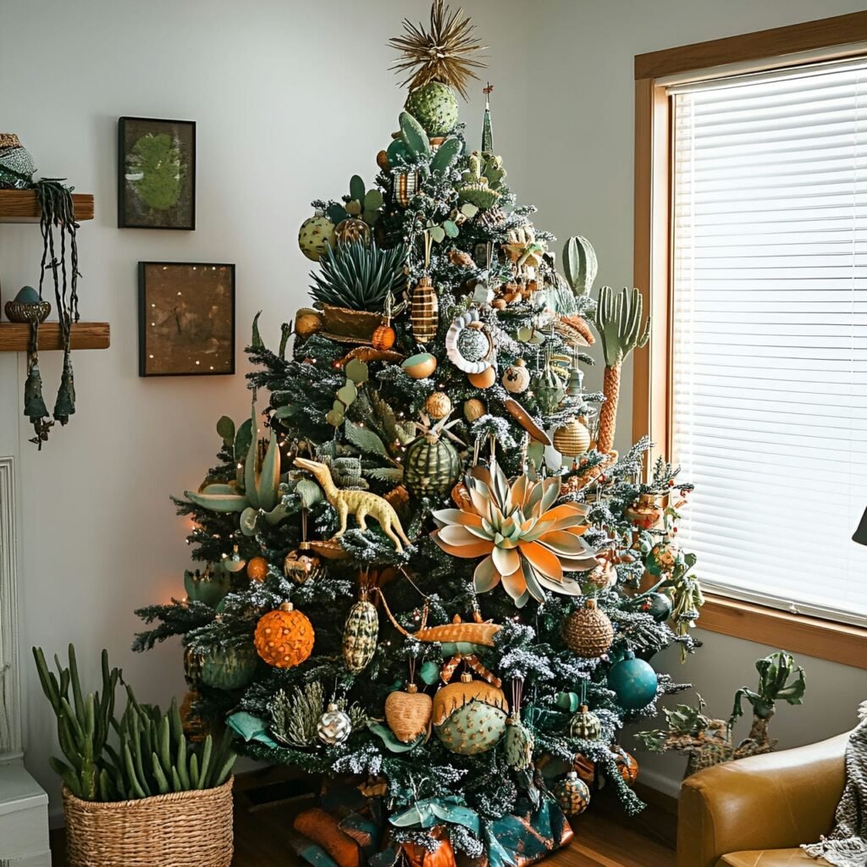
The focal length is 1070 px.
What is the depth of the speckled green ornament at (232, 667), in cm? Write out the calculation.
Opposite edges: (201, 667), (256, 667)
Physical size ≈ 13.2 cm
Size in pixels = 256 - 201 = 55 px
Distance from the camera = focal length * physical size / size in pixels = 1070 * 13.2 / 55 = 256.8 cm
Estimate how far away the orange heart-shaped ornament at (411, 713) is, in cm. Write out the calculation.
Opposite edges: (410, 683), (410, 744)
Physical size ≈ 14.3 cm
Size in pixels = 744 - 683 = 61 px
Distance from the camera = focal length * physical size / size in pixels = 1070 * 14.3 / 61 = 250.8 cm
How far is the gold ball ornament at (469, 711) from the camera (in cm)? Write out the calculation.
Opposite edges: (467, 676), (467, 756)
Physical size ≈ 19.1 cm
Size in pixels = 756 - 676 = 80 px
Distance from the camera = focal length * physical size / size in pixels = 1070 * 19.1 / 80 = 255.5 cm
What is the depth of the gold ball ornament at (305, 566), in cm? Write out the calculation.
Opposite edges: (285, 578), (317, 556)
Physical size ≈ 9.0 cm
Size in pixels = sqrt((317 - 285)^2 + (578 - 556)^2) = 39 px
Distance from the camera = focal length * physical size / size in pixels = 1070 * 9.0 / 39 = 246.9 cm
